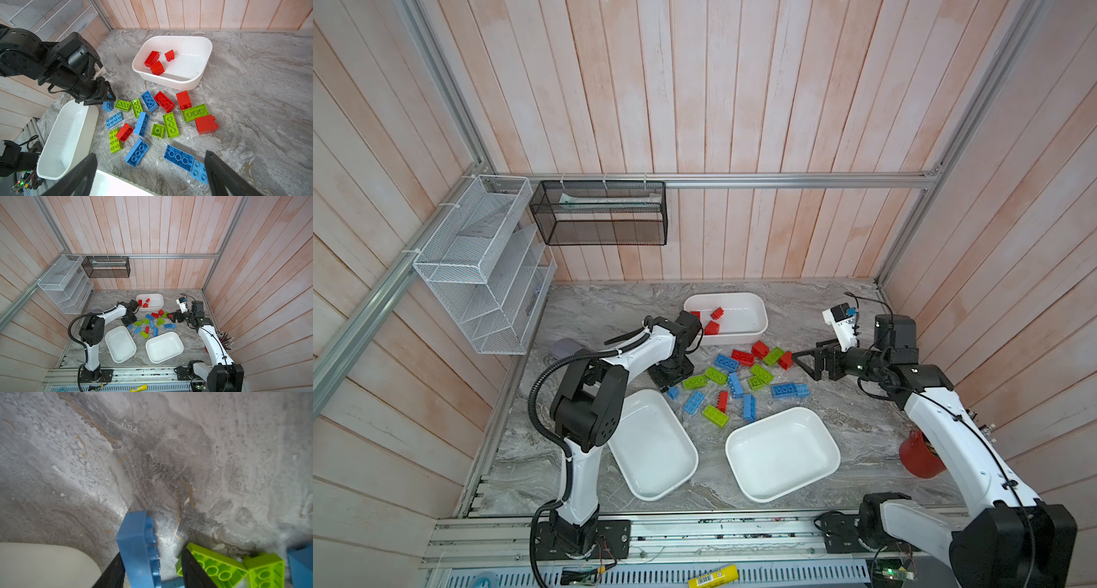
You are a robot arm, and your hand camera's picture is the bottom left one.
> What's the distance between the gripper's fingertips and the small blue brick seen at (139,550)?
1.0 in.
